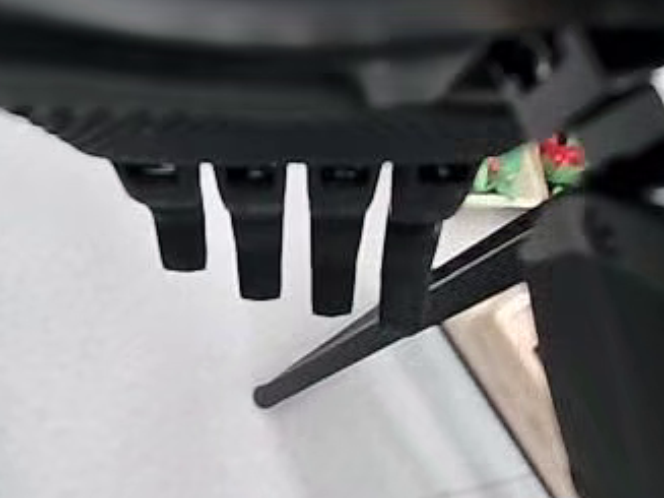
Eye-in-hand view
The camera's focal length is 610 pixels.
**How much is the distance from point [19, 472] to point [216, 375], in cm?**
24 centimetres.

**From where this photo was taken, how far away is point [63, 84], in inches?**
2 inches.

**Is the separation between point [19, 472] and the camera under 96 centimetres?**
Yes.

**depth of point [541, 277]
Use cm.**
7 centimetres.

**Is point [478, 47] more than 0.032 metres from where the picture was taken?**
Yes.

